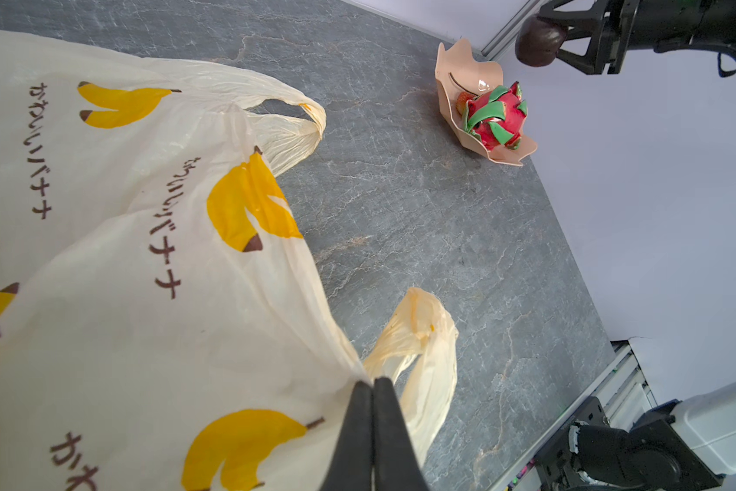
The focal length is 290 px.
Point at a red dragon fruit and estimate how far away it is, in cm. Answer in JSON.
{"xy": [496, 111], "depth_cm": 47.6}
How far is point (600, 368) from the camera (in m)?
0.54
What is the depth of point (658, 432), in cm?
33.1
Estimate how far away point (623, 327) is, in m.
0.63
